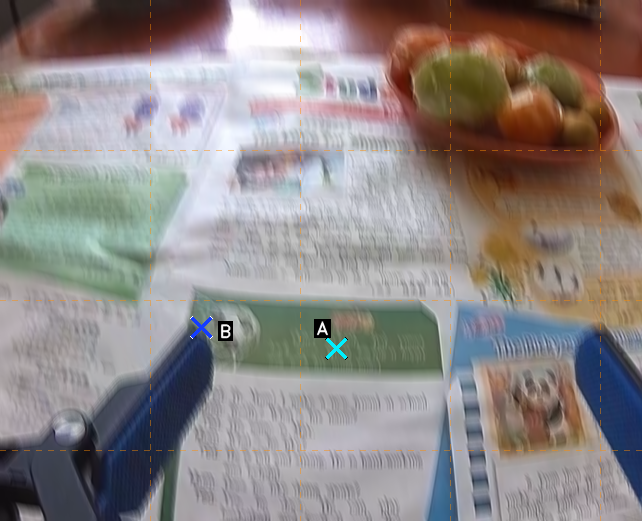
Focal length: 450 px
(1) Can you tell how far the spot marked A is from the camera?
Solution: 17.9 cm
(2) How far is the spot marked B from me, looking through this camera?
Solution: 18.4 cm
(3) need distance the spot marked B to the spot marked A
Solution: 5.7 cm
